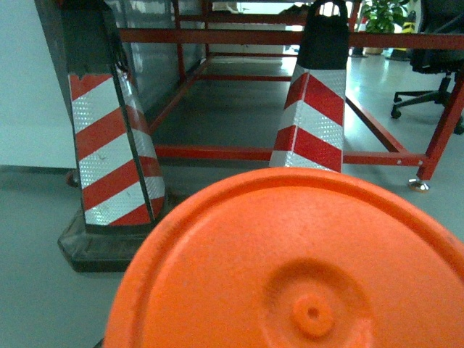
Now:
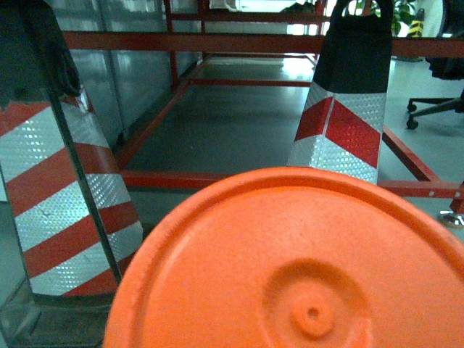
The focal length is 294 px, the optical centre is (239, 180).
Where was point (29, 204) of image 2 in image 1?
[90, 150]
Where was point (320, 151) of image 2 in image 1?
[300, 112]
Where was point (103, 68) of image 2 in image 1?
hidden
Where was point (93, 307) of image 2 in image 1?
[131, 235]
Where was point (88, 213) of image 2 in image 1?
[132, 158]
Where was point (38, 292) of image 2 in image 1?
[89, 223]
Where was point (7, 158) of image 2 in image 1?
[79, 114]
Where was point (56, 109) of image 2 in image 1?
[115, 80]
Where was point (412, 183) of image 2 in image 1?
[383, 153]
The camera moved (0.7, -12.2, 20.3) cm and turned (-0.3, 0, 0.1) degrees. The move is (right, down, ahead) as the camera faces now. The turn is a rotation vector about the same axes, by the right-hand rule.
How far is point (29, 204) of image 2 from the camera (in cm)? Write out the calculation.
Match in image 1: (90, 150)
Lens distortion: small
Without the rotation = (90, 150) rotated by (0.3, 0, -0.1) degrees = (90, 149)
Shift in x = 90 - 29 = 61 px
Pixels from centre = 90 - 239 = -149 px
Depth = (focal length · move right - pixels from centre · move ahead) / shift = (294 · 0.7 - (-149) · 20.3) / 61 = (205.8 - (-3024.7)) / 61 = 3230.5 / 61 = 53.0 cm
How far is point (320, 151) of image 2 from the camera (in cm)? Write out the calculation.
Match in image 1: (300, 112)
Lens distortion: small
Without the rotation = (300, 112) rotated by (0.3, 0, -0.1) degrees = (300, 110)
Shift in y = 110 - 151 = -41 px
Pixels from centre = 110 - 180 = -70 px
Depth = (focal length · move down - pixels from centre · move ahead) / shift = (294 · (-12.2) - (-70) · 20.3) / (-41) = (-3586.8 - (-1421)) / (-41) = -2165.8 / (-41) = 52.8 cm
